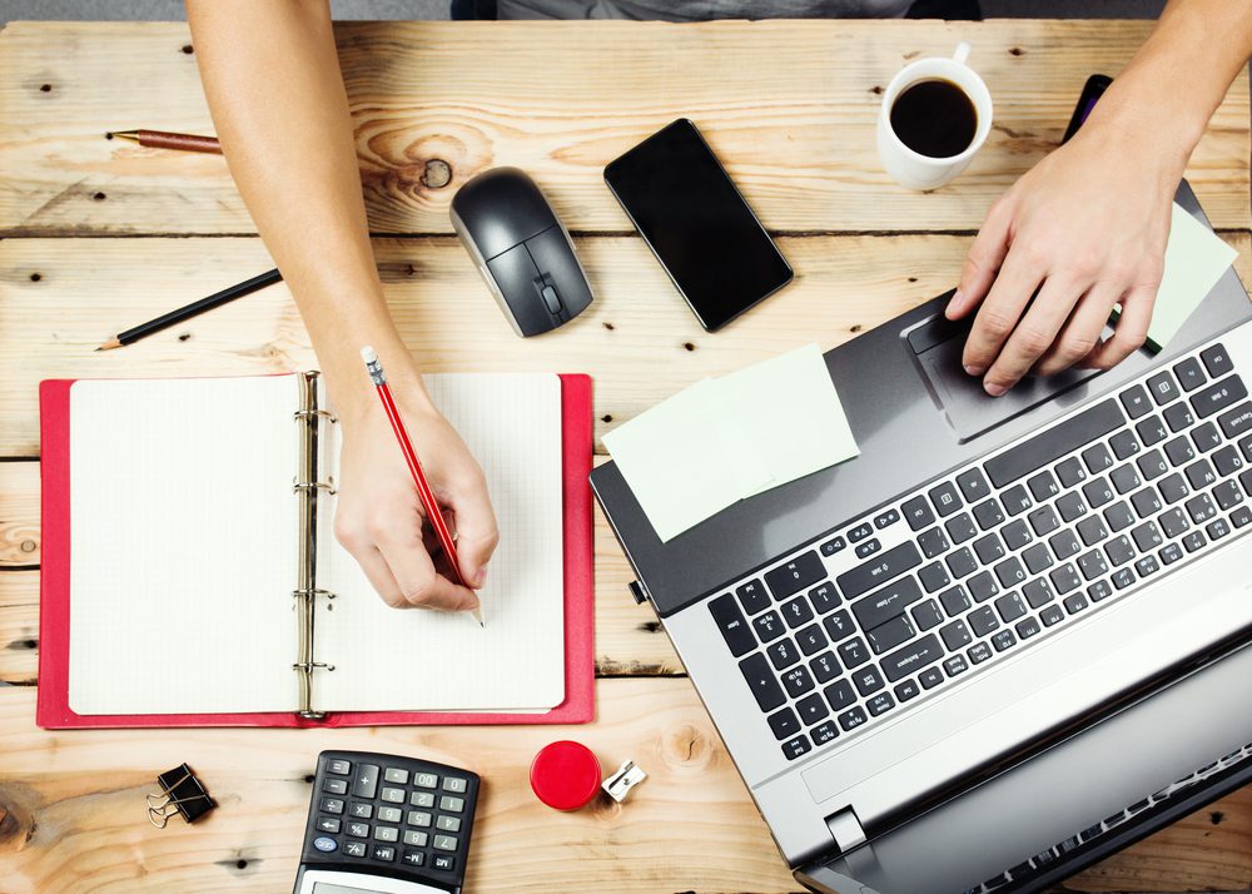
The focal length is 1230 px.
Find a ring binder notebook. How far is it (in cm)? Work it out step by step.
Location: (284, 526)
Edge pixels: (44, 552), (589, 575)
Apparent span = √((589 - 44)² + (575 - 552)²) = 545 px
True span ≈ 35.4 cm
Depth = focal length · true span / apparent span = 1230 · 35.4 / 545 = 79.9 cm
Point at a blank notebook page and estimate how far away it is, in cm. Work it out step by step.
Location: (510, 591)
Edge pixels: (405, 709), (555, 376)
Apparent span = √((555 - 405)² + (709 - 376)²) = 365 px
True span ≈ 23.6 cm
Depth = focal length · true span / apparent span = 1230 · 23.6 / 365 = 79.5 cm
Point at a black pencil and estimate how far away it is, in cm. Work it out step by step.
Location: (193, 309)
Edge pixels: (97, 349), (281, 273)
Apparent span = √((281 - 97)² + (349 - 273)²) = 199 px
True span ≈ 13.3 cm
Depth = focal length · true span / apparent span = 1230 · 13.3 / 199 = 82.2 cm
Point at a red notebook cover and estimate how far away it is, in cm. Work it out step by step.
Location: (61, 594)
Edge pixels: (39, 594), (591, 590)
Apparent span = √((591 - 39)² + (594 - 590)²) = 552 px
True span ≈ 36.2 cm
Depth = focal length · true span / apparent span = 1230 · 36.2 / 552 = 80.7 cm
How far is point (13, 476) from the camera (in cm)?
81.1
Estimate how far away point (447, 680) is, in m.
0.788
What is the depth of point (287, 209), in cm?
75.8
